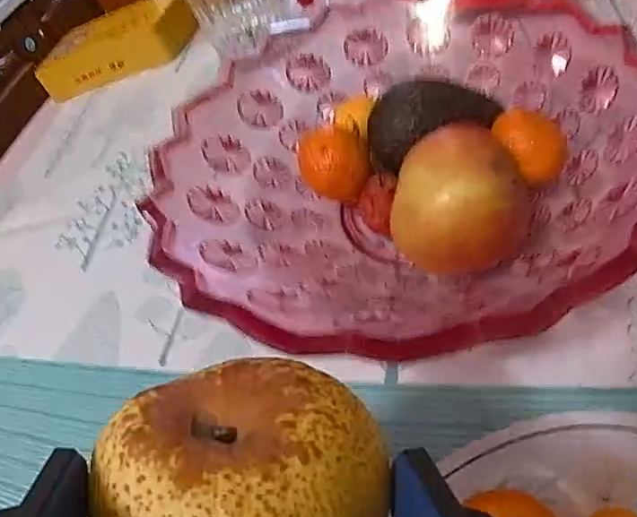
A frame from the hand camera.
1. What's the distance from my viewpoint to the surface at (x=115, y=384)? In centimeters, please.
Roughly 29.0 centimeters
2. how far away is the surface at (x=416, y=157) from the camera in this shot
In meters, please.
Roughly 0.233 meters
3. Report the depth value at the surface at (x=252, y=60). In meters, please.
Roughly 0.342 meters
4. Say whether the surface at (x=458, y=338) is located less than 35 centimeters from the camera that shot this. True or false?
True
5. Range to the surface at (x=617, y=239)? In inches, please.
Roughly 7.2 inches
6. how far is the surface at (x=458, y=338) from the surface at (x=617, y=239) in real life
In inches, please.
Roughly 2.9 inches
